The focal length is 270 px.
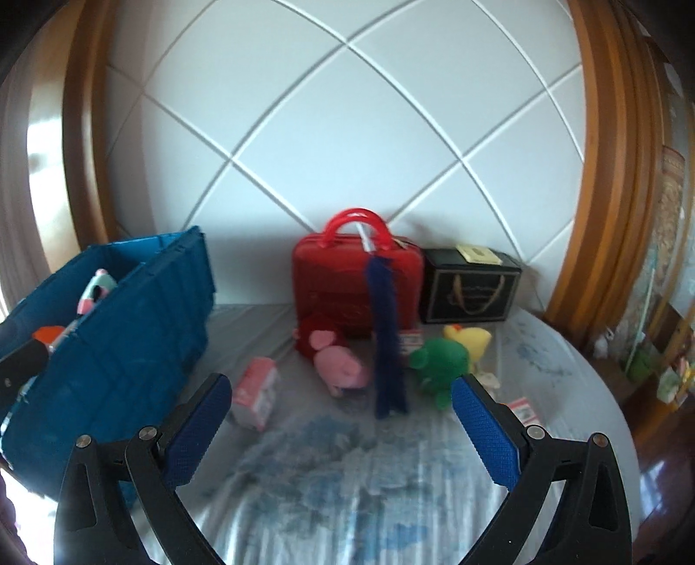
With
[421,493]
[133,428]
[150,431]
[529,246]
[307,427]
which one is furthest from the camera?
[529,246]

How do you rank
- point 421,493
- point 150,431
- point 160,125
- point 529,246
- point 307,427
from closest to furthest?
1. point 150,431
2. point 421,493
3. point 307,427
4. point 160,125
5. point 529,246

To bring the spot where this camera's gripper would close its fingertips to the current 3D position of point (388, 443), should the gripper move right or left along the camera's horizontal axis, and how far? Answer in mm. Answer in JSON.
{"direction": "right", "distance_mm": 81}

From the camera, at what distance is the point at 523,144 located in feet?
1.76

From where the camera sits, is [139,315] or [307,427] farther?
[307,427]

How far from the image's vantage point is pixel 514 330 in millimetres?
669

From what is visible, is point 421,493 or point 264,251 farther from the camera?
point 264,251

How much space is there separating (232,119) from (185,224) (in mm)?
330

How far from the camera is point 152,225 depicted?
2.172 feet

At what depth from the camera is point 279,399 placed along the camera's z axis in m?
0.50

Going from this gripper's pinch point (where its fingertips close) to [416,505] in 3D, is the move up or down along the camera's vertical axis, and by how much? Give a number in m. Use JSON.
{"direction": "down", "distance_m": 0.291}

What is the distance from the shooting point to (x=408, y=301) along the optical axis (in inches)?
23.01

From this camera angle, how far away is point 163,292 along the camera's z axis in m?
0.38

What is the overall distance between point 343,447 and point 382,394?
0.417ft

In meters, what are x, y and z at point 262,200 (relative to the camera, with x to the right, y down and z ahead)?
(-0.208, -0.249, 0.647)

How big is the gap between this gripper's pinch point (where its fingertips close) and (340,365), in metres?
0.37

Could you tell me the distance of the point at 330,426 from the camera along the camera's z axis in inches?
17.89

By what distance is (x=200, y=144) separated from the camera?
21.78 inches

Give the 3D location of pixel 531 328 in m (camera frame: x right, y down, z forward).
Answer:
(0.581, 0.099, 0.672)

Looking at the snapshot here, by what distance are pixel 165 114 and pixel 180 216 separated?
315 millimetres

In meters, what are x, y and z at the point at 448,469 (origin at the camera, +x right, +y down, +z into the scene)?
(0.182, 0.296, 0.363)

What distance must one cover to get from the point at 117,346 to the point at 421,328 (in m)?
0.67

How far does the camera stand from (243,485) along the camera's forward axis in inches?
13.37

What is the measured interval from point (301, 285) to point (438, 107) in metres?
0.56

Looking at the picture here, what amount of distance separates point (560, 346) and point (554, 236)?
0.36 meters

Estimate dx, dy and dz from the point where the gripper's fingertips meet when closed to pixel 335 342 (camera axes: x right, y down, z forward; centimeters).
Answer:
(-1.5, 5.6, 40.5)

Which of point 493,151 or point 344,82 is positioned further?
point 493,151
